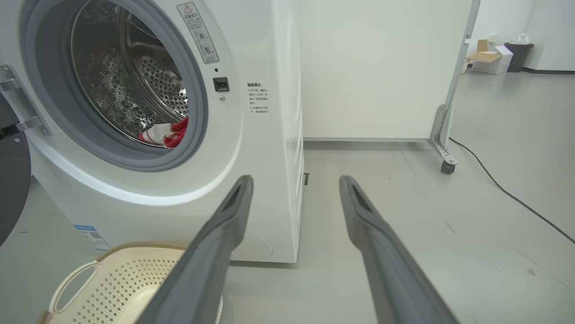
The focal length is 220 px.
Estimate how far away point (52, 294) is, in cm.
50.5
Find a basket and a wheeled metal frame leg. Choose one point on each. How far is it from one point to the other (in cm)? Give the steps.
Basket: at (134, 266), depth ≈ 47.9 cm
Wheeled metal frame leg: at (450, 162), depth ≈ 77.9 cm
Gap across the image ≈ 96.7 cm
Depth gap = 77.9 − 47.9 = 30.0 cm
Distance = √(gap across the image² + depth gap²) = √(96.7² + 30.0²) = 101.2 cm
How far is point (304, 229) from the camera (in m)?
0.645
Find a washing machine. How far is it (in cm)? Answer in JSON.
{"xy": [120, 66], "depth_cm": 62.5}
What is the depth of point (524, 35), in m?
2.047
